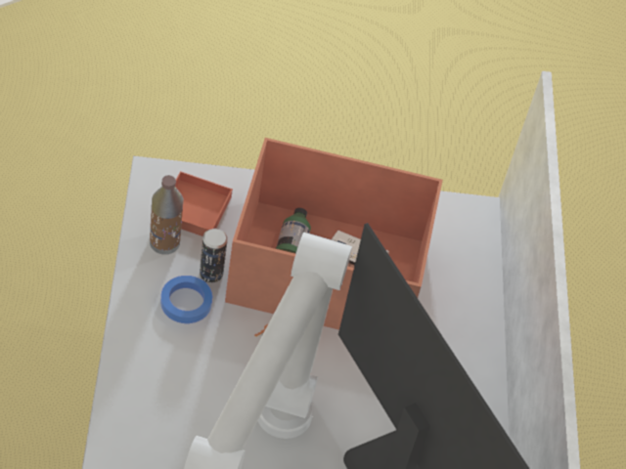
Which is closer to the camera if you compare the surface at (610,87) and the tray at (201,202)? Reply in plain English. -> The tray at (201,202) is closer.
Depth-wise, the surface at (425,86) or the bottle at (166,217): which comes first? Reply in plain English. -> The bottle at (166,217), it seems.
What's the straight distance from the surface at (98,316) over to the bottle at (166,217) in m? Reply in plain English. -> My estimate is 0.8 m.
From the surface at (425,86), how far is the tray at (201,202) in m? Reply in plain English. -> approx 1.4 m
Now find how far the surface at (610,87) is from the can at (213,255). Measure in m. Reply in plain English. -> approx 2.0 m
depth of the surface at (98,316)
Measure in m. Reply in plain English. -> Approximately 3.9 m.
